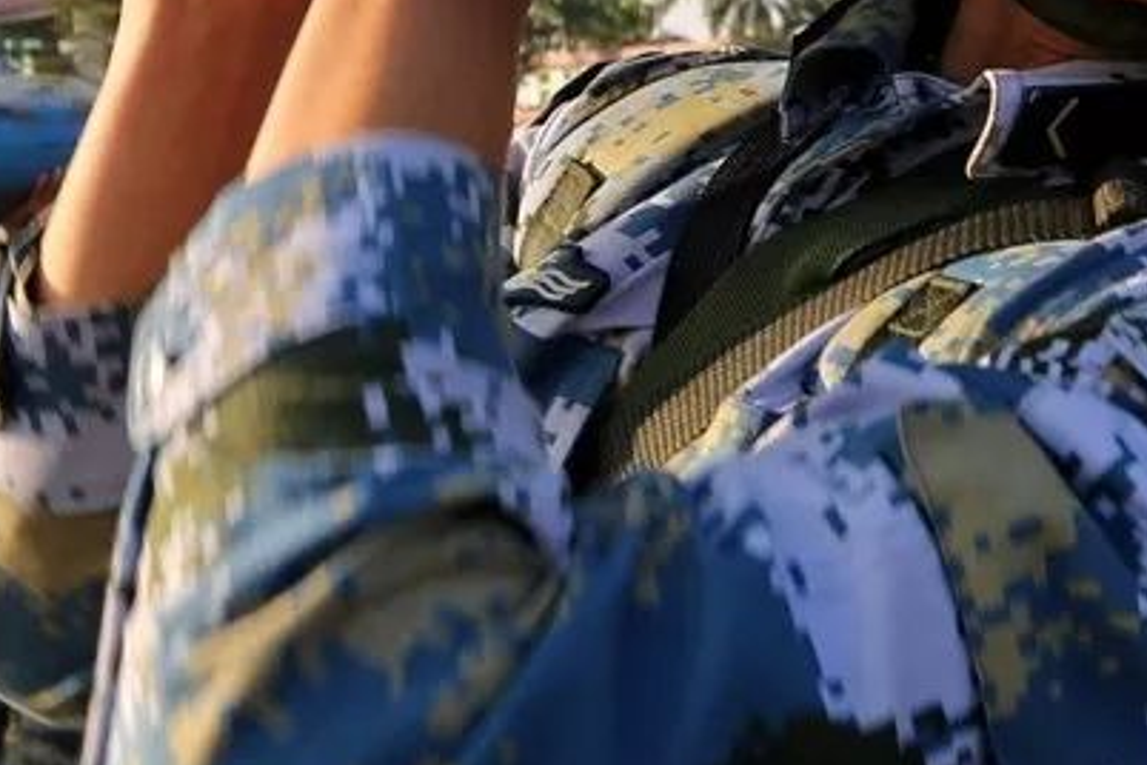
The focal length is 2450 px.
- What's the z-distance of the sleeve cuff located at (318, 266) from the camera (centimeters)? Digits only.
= 91.2
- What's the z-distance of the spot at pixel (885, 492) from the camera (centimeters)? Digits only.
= 89.8
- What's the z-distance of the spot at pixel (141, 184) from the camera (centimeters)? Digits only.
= 114.3
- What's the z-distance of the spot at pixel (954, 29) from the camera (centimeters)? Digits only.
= 128.8
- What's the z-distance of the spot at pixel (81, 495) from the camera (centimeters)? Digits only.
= 116.2
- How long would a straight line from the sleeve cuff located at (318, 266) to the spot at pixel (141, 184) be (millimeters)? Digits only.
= 268
